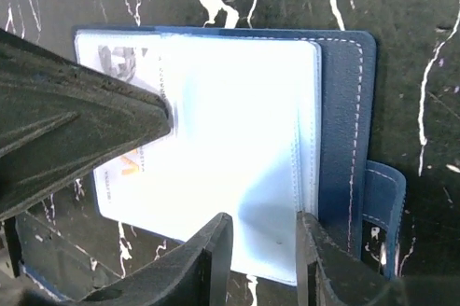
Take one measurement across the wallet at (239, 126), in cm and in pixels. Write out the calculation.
True size ~ 10.2 cm
Edges: (238, 271), (241, 30)
Apparent size = sqrt((241 - 238)**2 + (271 - 30)**2) = 241 px
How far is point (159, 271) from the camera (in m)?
0.089
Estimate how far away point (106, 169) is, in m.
0.215
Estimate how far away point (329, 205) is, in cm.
14.7
